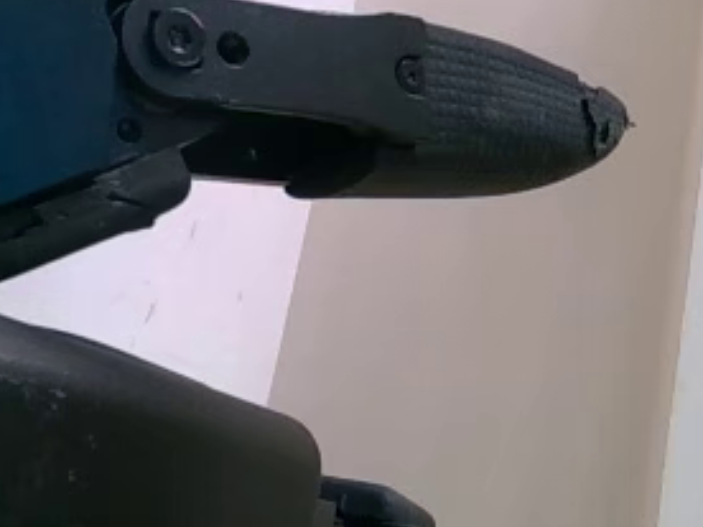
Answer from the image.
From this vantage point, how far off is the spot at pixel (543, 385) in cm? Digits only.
63.5

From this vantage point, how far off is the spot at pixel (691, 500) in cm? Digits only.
55.6

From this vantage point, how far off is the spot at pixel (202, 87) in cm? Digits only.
8.5

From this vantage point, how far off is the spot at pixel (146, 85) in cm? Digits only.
8.2

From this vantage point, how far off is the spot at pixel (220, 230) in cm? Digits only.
50.3

